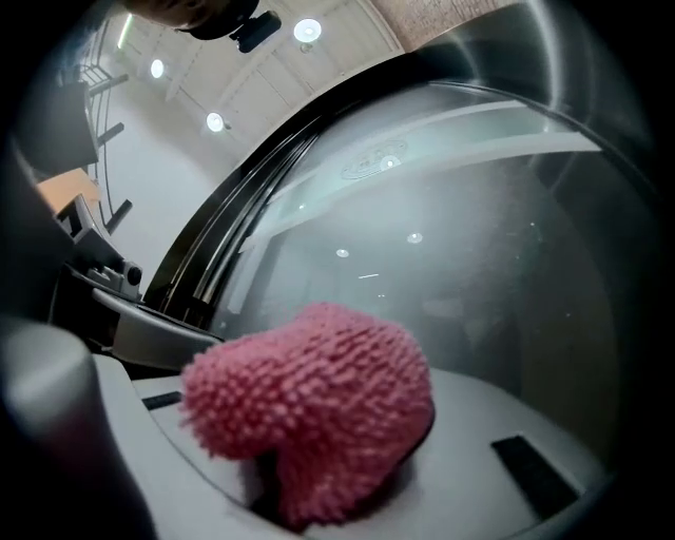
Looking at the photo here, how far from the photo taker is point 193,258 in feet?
0.851

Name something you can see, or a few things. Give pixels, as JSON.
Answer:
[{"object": "pink cloth", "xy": [315, 407]}]

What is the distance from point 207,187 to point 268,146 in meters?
4.148

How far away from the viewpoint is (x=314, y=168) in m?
0.387

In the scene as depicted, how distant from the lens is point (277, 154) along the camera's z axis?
0.484 meters

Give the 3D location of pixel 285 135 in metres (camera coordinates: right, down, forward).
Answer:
(-0.453, -1.164, 1.127)

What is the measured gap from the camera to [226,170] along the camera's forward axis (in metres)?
4.090

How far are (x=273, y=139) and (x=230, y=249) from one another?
4.680 feet

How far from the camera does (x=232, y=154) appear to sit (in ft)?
13.408

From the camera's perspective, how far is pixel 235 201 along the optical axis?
1.140 feet

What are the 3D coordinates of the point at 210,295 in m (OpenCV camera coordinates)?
(-0.272, 0.061, 0.288)

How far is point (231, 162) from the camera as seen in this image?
4.207 meters

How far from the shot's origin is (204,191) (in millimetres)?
3528
